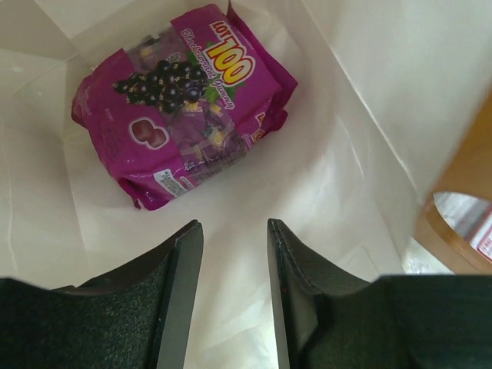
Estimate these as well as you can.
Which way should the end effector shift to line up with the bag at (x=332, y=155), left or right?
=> Right.
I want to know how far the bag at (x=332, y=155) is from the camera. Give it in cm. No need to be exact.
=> About 28 centimeters.
